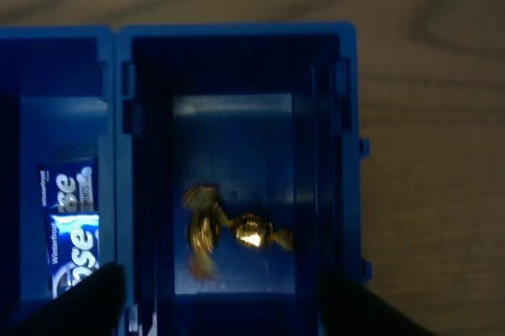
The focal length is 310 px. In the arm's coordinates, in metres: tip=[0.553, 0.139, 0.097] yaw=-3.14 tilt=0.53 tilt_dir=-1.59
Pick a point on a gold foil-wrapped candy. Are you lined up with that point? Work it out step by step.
Gold foil-wrapped candy: pixel (250, 231)
Where the gripper would land: (223, 223)
Offset right in the image ≈ 0.017 m
Offset up in the image ≈ -0.004 m
Image right, in the arm's axes = (cos(yaw), sin(yaw)) = (cos(-3.14), sin(-3.14)) = (-1.000, -0.002)
Image up, in the arm's axes = (-sin(yaw), cos(yaw)) = (0.002, -1.000)
Move = offset right × image right + offset up × image up = 0.017 × (-1.000, -0.002) + (-0.004) × (0.002, -1.000) = (-0.017, 0.004) m
New position = tip + move = (0.553, 0.139) + (-0.017, 0.004) = (0.536, 0.143) m
Distance to move = √((-0.017)² + 0.004²) = 0.017 m
Lined up (within 0.02 m)? 0.017 < 0.02, so yes
